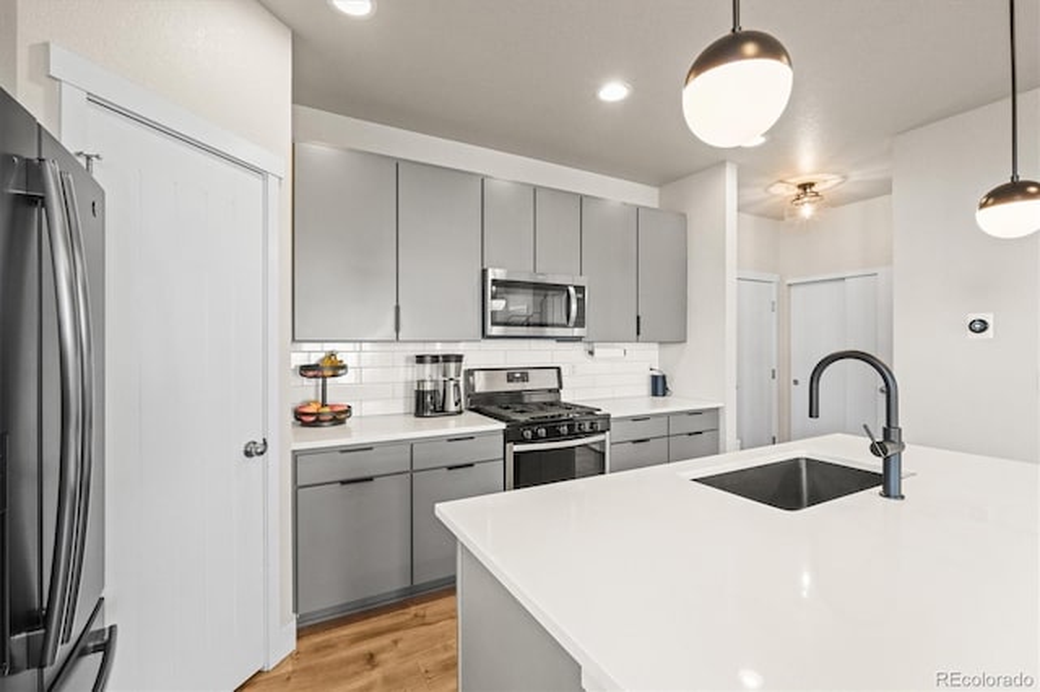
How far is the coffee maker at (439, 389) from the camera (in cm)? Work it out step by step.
Endpoints: (438, 354), (438, 416)
Physical size ≈ 38.1 cm
Size in pixels = 416 - 354 = 62 px
Focal length ≈ 480 px
Distance from the camera = focal length × physical size / size in pixels = 480 × 38.1 / 62 = 295.0 cm
